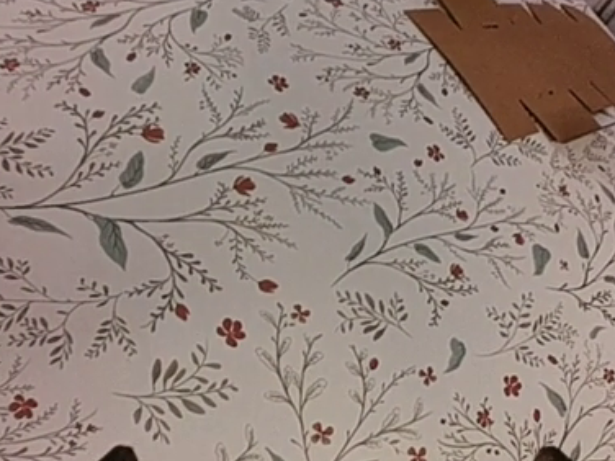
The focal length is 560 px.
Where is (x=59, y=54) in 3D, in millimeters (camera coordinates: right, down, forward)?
(-190, -131, 382)

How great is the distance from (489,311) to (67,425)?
29.1 centimetres

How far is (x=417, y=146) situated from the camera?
0.452 meters

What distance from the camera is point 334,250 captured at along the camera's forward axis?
0.375 m

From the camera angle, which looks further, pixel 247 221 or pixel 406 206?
pixel 406 206

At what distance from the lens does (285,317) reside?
1.114ft

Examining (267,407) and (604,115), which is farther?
(604,115)

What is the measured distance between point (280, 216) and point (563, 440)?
258mm

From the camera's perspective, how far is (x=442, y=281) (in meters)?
0.390

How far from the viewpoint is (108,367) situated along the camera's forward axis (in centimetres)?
28.9

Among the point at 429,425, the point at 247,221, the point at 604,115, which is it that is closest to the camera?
the point at 429,425

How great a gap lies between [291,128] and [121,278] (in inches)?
6.95

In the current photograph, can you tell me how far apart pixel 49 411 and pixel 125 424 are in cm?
4.1

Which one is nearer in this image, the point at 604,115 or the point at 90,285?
the point at 90,285

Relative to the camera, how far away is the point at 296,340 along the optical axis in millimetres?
334

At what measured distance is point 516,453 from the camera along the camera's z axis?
33.7cm

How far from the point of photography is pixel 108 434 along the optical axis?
272 millimetres

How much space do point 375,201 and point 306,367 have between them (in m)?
0.140

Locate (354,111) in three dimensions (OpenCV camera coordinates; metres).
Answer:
(0.038, -0.097, 0.449)

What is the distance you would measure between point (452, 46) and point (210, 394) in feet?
1.401

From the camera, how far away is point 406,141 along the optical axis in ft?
1.477

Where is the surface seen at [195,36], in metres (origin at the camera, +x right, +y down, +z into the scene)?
(-0.094, -0.159, 0.436)

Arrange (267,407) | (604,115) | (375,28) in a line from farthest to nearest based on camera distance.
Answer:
(604,115) > (375,28) > (267,407)
